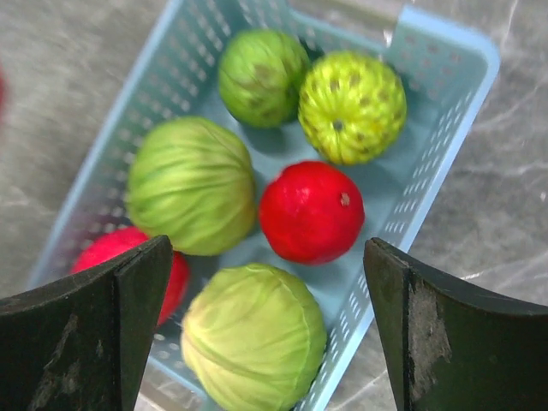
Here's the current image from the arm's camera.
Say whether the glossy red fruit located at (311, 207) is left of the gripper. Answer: no
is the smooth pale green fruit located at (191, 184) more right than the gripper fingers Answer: no
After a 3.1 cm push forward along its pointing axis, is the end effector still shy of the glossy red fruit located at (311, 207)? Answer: yes
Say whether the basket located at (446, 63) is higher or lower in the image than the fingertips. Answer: higher
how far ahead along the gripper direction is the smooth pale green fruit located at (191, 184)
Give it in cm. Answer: 5.4
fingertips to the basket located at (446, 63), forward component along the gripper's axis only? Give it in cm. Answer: 12.2
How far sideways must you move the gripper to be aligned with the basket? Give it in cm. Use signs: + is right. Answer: +10.8
